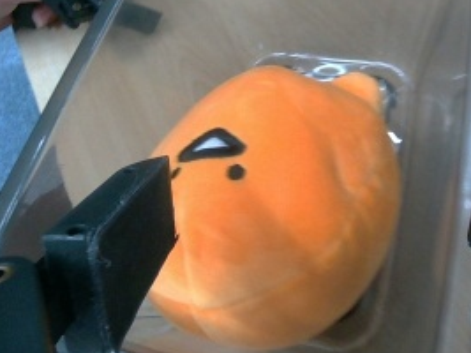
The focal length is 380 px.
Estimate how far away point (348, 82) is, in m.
0.204
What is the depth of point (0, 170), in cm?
106.9
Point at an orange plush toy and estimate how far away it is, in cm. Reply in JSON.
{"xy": [279, 152], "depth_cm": 13.9}
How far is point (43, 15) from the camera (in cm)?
34.1
